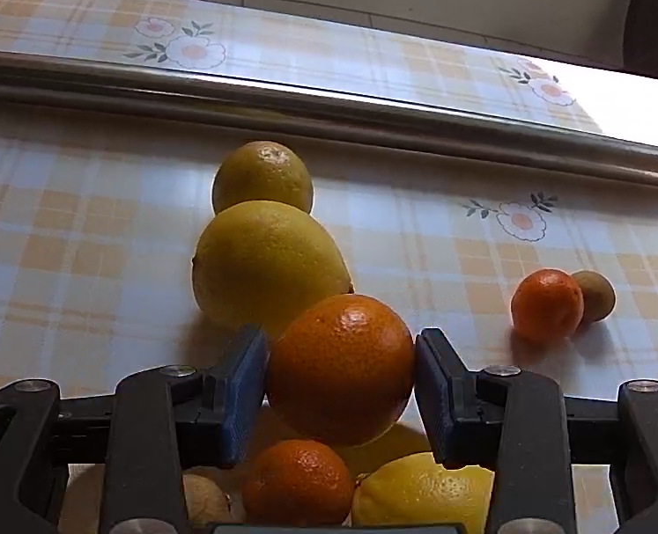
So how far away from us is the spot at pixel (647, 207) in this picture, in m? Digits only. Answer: 0.403
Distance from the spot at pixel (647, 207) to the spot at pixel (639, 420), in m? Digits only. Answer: 0.364
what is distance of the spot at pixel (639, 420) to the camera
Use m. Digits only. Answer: 0.086
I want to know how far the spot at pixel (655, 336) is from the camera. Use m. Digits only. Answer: 0.328
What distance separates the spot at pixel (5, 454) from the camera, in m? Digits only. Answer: 0.076
